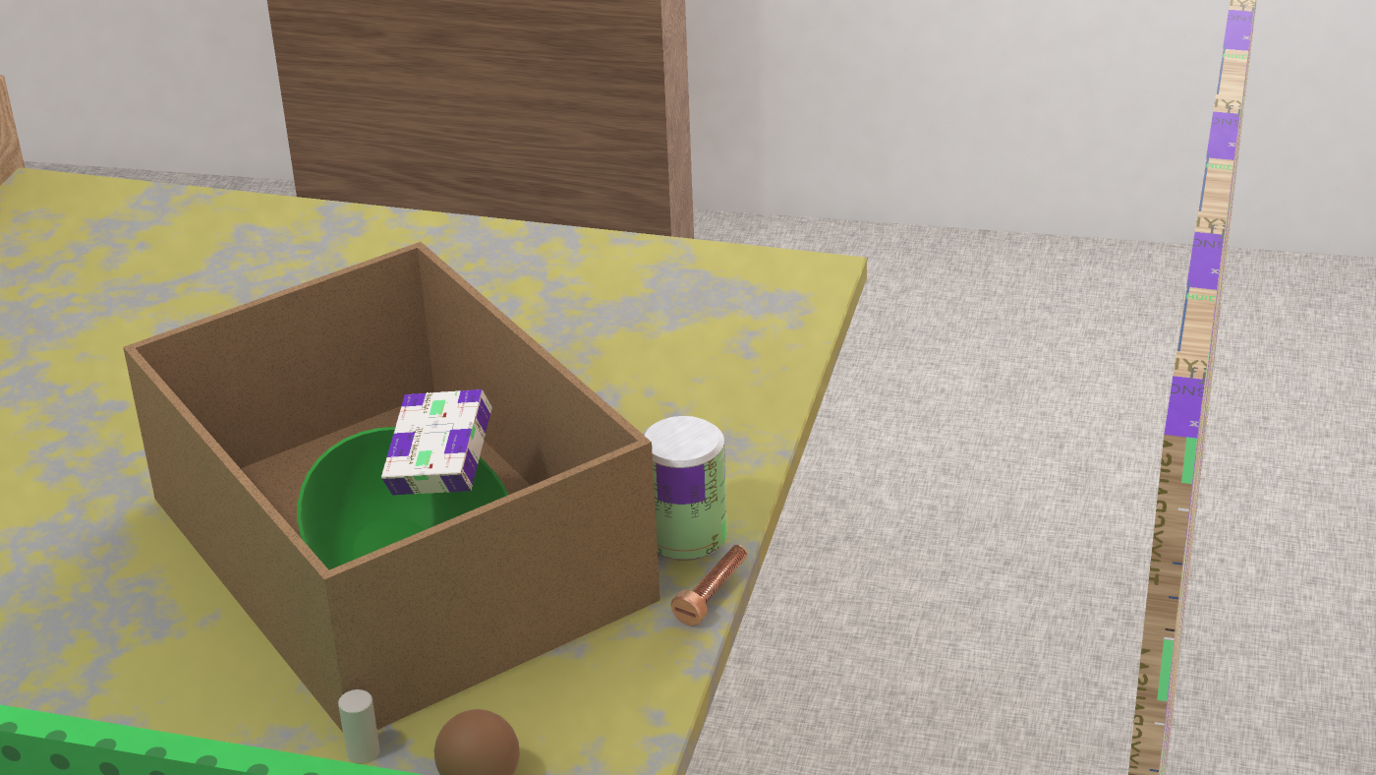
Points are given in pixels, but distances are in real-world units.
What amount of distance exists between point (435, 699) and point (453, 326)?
1.344ft

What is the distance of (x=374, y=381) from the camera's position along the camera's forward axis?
2.197 metres

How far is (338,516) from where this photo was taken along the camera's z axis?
2.001m

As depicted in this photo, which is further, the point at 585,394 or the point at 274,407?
the point at 274,407

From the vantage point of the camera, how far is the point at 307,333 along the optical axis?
2126 millimetres

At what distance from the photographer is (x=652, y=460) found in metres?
1.894

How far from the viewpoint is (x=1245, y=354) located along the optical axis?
3922 millimetres

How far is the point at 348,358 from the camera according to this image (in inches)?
85.29

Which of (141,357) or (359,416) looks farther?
(359,416)

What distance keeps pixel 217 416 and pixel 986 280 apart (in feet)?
7.433

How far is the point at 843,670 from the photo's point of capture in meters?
3.296

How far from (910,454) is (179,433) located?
192.7 centimetres

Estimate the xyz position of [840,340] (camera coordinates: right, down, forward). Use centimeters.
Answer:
(15.6, -4.8, 233.4)

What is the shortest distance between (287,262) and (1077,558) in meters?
1.502

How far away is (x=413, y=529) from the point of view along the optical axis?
202.5cm

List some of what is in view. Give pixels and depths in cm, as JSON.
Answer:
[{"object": "cylinder", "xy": [359, 726], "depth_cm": 180.4}, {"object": "ball", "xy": [477, 745], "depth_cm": 175.4}]

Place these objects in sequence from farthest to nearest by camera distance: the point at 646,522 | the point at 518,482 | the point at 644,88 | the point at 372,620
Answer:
the point at 644,88 > the point at 518,482 > the point at 646,522 > the point at 372,620

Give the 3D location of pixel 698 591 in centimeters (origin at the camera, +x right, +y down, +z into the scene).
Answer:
(0.9, 17.4, 195.4)
